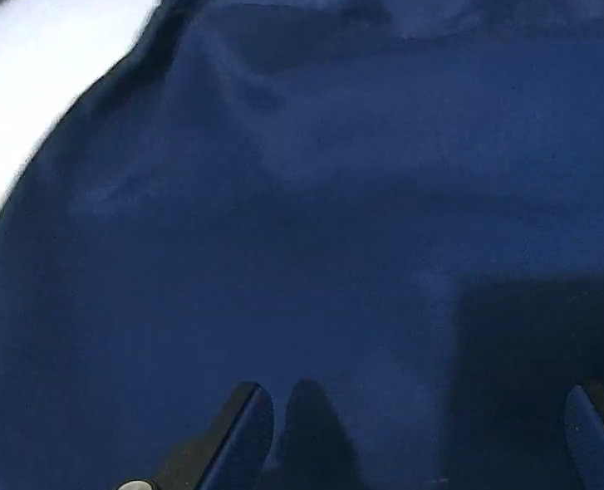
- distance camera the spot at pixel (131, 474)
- 143 millimeters.
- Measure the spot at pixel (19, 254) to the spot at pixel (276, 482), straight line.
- 136 millimeters.
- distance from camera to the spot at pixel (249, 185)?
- 193 millimeters.
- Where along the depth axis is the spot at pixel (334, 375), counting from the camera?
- 143 millimeters.
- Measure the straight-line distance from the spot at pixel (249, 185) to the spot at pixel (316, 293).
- 56 millimeters.
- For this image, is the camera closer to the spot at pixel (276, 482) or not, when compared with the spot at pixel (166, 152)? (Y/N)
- Y.
